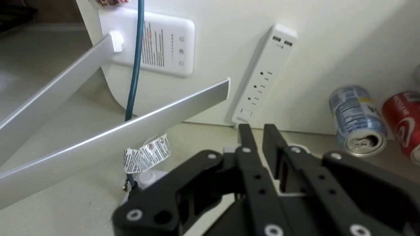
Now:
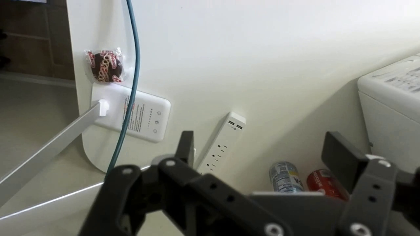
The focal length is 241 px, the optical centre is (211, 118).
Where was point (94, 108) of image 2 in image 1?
[105, 41]
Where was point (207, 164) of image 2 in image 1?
[248, 98]
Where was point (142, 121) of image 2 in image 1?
[164, 52]
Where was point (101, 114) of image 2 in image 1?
[116, 49]
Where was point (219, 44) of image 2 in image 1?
out of view
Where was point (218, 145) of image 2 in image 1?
[261, 72]
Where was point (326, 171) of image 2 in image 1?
[414, 94]
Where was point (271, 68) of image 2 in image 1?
out of view
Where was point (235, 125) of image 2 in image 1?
[282, 41]
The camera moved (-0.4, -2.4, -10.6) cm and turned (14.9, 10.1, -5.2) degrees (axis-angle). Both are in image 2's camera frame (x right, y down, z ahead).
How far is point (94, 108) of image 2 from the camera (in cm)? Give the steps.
Same point in image 1: (105, 41)
Lens distortion: small
Without the rotation = (105, 41) rotated by (-14.9, -10.1, 5.2) degrees = (62, 91)
Parallax in x = 62 - 94 = -32 px
Pixels from centre = 62 - 211 = -149 px
Depth = (focal length * move right - pixels from centre * move ahead) / parallax = (241 * (-0.4) - (-149) * (-10.6)) / (-32) = (-96.4 - 1579.4) / (-32) = -1675.8 / (-32) = 52.4 cm
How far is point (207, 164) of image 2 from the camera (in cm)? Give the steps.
Same point in image 1: (248, 98)
Lens distortion: small
Without the rotation = (248, 98) rotated by (-14.9, -10.1, 5.2) degrees = (204, 163)
Parallax in x = 204 - 207 = -3 px, too small to triangulate
Depth by eye ~ 56.6 cm
